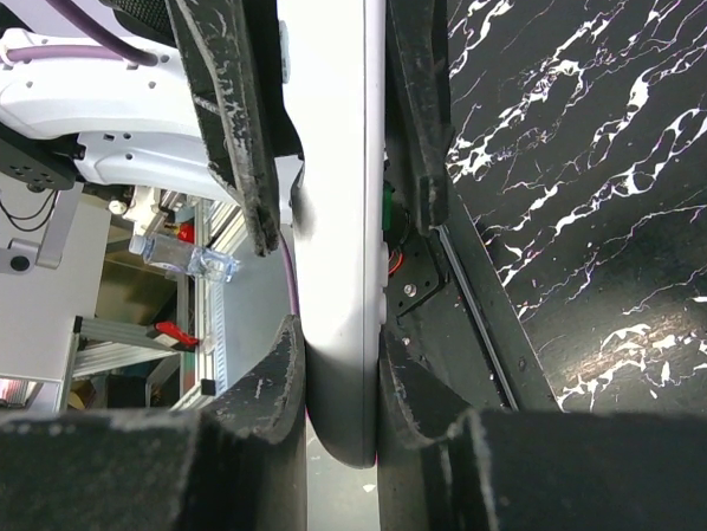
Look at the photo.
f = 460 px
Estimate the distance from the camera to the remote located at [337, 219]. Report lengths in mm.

95 millimetres

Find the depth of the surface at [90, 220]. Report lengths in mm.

2455 millimetres

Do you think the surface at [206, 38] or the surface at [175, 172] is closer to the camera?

The surface at [206, 38]

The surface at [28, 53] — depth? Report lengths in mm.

310 millimetres

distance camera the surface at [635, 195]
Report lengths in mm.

354 millimetres

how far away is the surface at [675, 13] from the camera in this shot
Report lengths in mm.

369 millimetres

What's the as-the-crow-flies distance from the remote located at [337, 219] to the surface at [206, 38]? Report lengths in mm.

53 millimetres

